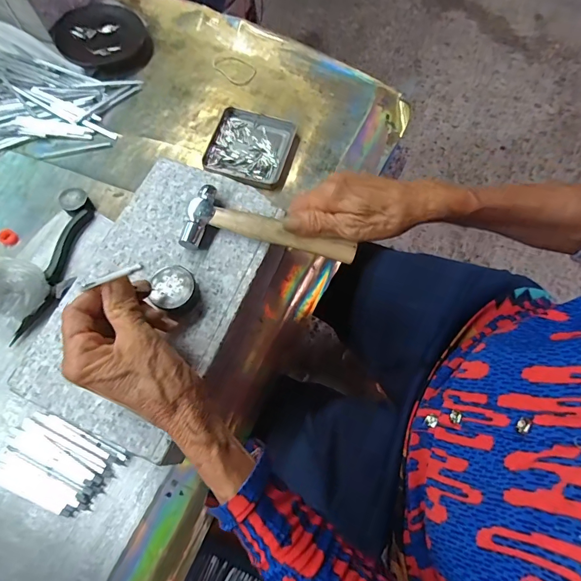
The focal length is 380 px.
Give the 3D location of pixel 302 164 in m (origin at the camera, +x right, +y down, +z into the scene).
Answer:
(0.015, -0.155, 0.469)

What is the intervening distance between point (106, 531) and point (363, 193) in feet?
1.172

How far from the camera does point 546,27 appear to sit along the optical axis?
130.1 cm

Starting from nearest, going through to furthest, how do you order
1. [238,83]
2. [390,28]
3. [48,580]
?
[48,580] → [238,83] → [390,28]

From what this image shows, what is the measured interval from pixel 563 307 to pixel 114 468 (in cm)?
40.8

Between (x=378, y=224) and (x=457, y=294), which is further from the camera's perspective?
(x=457, y=294)

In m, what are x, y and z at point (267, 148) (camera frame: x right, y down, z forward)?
(-0.029, -0.178, 0.479)

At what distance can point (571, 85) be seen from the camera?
4.038 feet

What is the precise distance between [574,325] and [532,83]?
1.336m

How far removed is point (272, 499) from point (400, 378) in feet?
0.793

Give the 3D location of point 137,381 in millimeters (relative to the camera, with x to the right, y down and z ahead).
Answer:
(-95, 56, 235)

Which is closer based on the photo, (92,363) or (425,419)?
(92,363)

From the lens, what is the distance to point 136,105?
19.77 inches

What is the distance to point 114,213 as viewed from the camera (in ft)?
1.463

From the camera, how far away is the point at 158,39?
55.6cm

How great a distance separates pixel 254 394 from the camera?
0.480 metres

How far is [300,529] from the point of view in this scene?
242 millimetres

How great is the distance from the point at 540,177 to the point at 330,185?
1098 mm

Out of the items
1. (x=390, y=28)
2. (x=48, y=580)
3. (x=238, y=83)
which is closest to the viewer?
(x=48, y=580)

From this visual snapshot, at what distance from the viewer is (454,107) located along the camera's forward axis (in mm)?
1203

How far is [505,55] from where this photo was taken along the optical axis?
128.4 cm

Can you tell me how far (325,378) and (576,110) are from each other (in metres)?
1.153

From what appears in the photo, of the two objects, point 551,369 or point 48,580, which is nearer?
point 551,369
